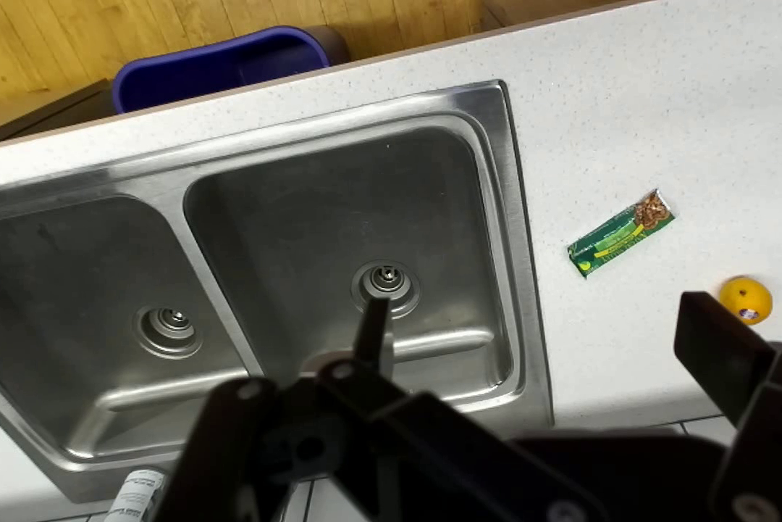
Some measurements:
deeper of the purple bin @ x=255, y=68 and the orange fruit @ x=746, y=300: the purple bin
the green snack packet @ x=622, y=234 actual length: 13 cm
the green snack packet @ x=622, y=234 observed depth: 66 cm
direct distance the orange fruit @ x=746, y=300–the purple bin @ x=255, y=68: 84 cm
